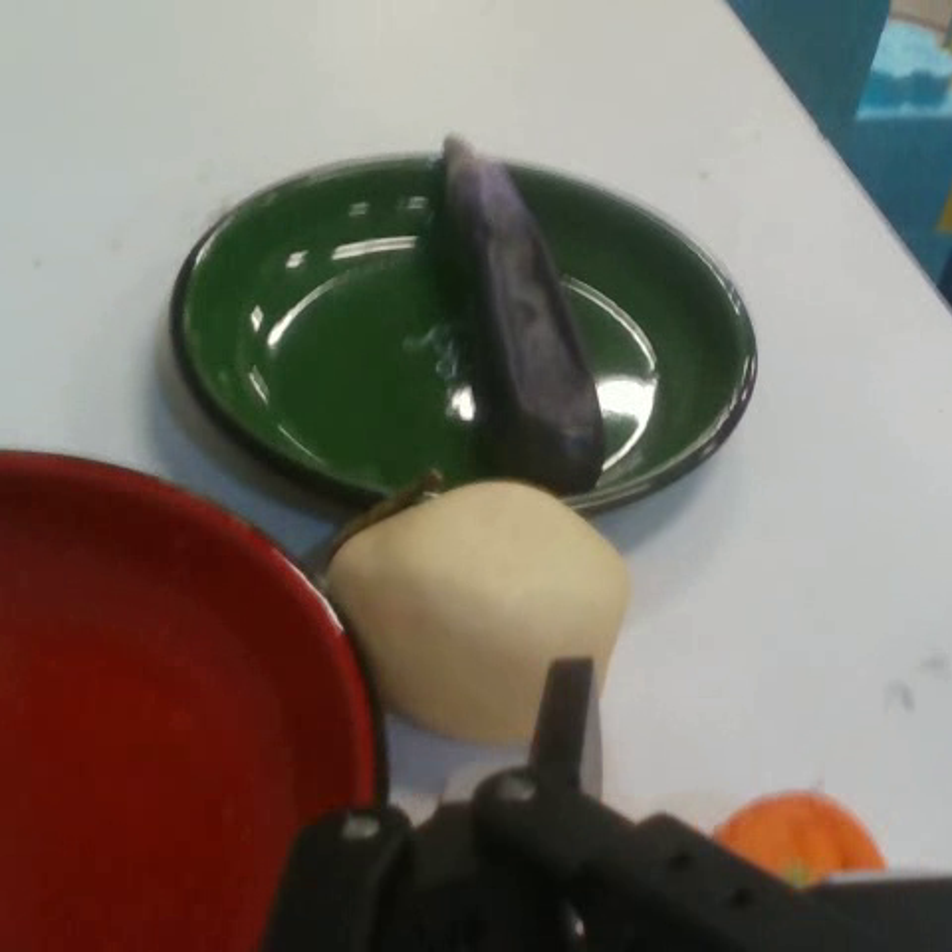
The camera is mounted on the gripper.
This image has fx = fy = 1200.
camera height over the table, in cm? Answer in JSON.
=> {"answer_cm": 32}
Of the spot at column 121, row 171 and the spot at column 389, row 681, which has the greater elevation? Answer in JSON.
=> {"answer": "spot at column 389, row 681"}
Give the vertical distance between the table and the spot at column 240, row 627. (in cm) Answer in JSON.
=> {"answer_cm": 2}
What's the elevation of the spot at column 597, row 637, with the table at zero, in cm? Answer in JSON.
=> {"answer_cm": 5}
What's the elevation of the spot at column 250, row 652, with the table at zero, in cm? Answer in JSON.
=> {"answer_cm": 2}
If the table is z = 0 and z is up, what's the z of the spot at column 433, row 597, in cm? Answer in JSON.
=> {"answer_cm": 6}
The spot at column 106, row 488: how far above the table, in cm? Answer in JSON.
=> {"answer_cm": 4}
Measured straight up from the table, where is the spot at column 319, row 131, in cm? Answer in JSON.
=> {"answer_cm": 0}
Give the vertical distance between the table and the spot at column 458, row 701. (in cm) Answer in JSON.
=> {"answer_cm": 3}
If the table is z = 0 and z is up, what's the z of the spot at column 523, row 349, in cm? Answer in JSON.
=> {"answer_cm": 4}
